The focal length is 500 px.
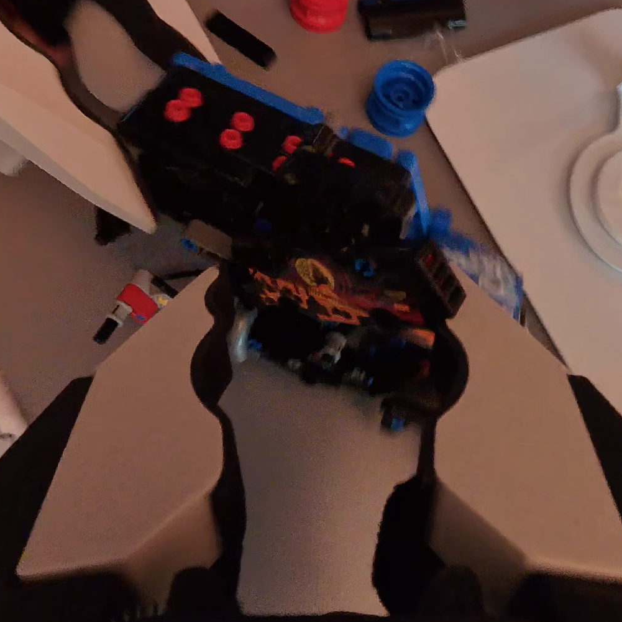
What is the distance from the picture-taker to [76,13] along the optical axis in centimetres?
18.2

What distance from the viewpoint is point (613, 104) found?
27.3cm

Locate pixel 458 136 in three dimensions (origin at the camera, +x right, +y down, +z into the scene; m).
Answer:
(0.077, -0.091, 0.258)

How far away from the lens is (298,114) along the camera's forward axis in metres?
0.142

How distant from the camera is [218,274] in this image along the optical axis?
0.122 metres

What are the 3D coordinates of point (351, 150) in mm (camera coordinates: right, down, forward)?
(11, -42, 131)

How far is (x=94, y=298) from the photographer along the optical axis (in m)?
0.221

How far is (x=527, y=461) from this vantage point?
7.4 cm

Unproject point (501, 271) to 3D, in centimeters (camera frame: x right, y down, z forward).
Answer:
(6.5, -1.4, 16.9)

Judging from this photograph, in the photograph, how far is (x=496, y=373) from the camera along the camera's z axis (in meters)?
0.090

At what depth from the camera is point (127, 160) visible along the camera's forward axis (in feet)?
0.477

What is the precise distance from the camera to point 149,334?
0.102 meters

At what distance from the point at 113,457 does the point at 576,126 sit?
0.941 feet
